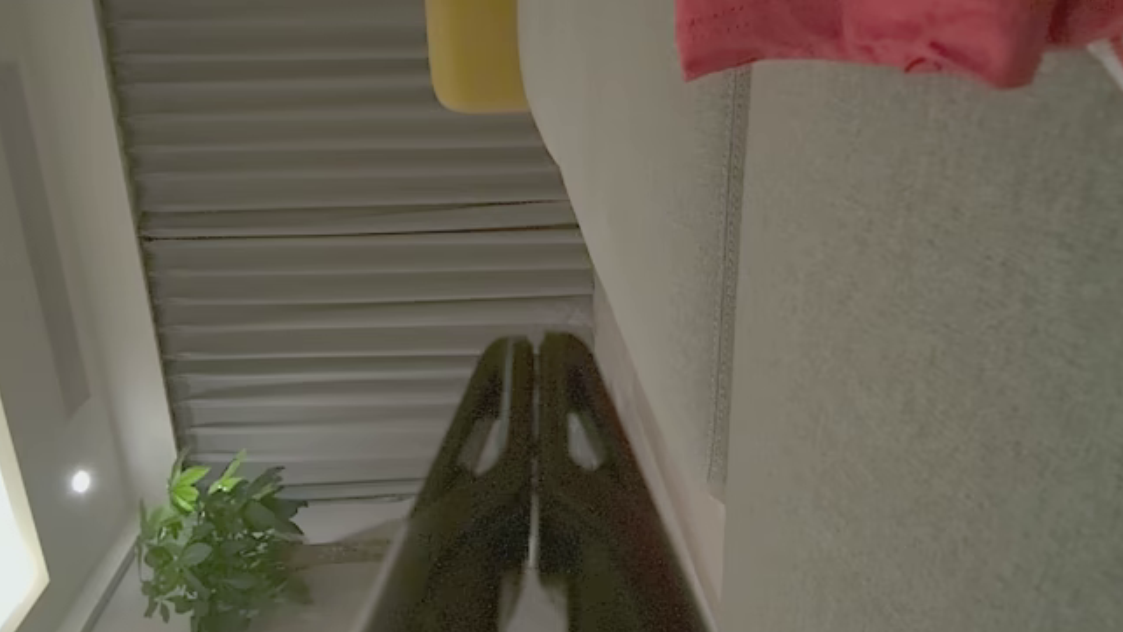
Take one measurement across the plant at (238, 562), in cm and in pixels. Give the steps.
Real size ≈ 58.3 cm
Edges: (142, 577), (294, 554)
Size in pixels = √((294 - 142)² + (577 - 554)²) = 154 px
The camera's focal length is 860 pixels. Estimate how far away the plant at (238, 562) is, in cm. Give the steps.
Distance = focal length · real size / size in pixels = 860 · 58.3 / 154 = 325.6 cm
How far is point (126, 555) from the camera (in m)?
4.048
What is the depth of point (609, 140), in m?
0.809
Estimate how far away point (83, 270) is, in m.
3.779
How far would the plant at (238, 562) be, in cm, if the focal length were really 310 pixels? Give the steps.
Distance = focal length · real size / size in pixels = 310 · 58.3 / 154 = 117.4 cm
